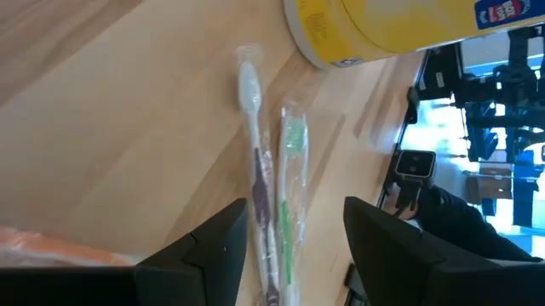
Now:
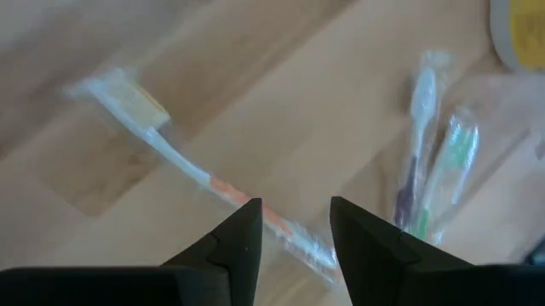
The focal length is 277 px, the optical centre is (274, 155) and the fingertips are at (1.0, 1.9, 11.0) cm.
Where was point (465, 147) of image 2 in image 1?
[299, 133]
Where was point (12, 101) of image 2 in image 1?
out of view
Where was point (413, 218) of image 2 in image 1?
[273, 213]
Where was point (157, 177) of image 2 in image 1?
out of view
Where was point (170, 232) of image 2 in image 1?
out of view
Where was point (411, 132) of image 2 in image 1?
[247, 125]
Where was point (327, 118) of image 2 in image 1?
[152, 120]
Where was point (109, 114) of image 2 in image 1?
out of view
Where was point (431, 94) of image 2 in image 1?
[255, 86]
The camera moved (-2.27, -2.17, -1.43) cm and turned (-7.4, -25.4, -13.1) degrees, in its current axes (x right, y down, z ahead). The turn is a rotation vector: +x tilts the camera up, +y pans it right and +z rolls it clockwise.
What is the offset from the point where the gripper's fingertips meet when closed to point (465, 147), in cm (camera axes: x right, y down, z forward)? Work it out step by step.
Same point in image 1: (299, 133)
Lens distortion: small
With the camera's turn undone = (299, 133) rotated by (7.4, 25.4, 13.1) degrees = (449, 113)
Shift in y = 113 - 147 = -34 px
Pixels from centre = 113 - 155 = -42 px
Depth = (focal length * move down - pixels from centre * move ahead) / shift = (277 * (-2.17) - (-42) * (-1.43)) / (-34) = (-601.09 - 60.06) / (-34) = -661.15 / (-34) = 19.4 cm
Right of the camera ~ 13.6 cm
Down from the camera ~ -0.6 cm
Offset = (right, down, depth) - fingertips = (13.6, -0.6, 19.4) - (1.0, 1.9, 11.0) = (12.6, -2.5, 8.4) cm
If I closed now, would that point be between the fingertips? no
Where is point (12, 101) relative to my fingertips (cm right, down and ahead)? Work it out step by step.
Same point in image 1: out of view, so can't triangulate
Depth by eye ~ 11.4 cm
Right of the camera ~ -11.0 cm
Down from the camera ~ -2.3 cm
Offset = (right, down, depth) - fingertips = (-11.0, -2.3, 11.4) - (1.0, 1.9, 11.0) = (-12.0, -4.2, 0.4) cm
If I closed now, would that point be between the fingertips? no
